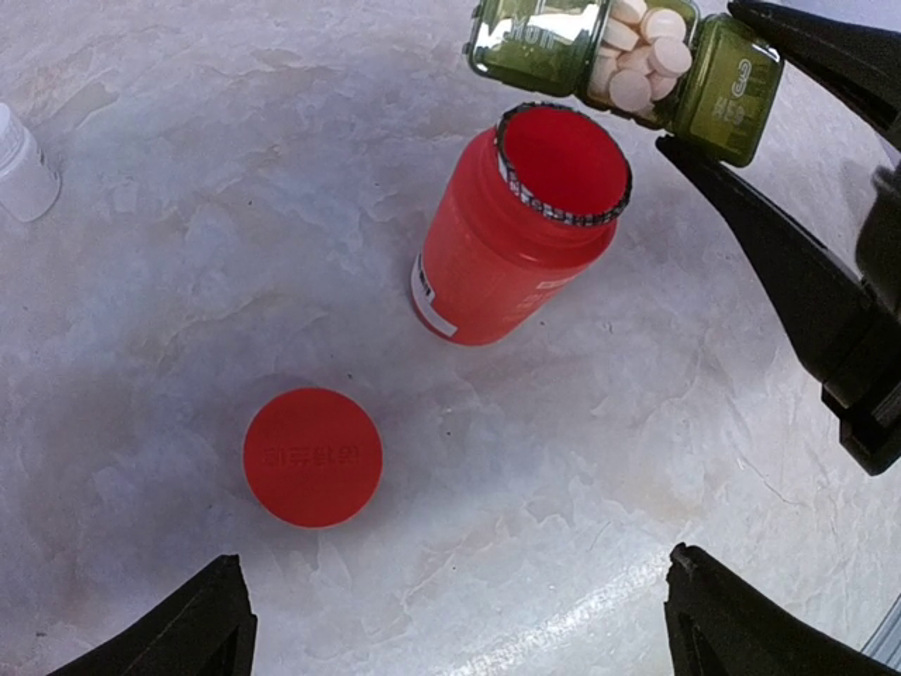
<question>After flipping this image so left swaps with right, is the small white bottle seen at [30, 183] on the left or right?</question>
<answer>right</answer>
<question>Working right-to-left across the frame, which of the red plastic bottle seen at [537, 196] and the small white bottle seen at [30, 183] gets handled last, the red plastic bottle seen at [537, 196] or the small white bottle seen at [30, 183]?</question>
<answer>the small white bottle</answer>
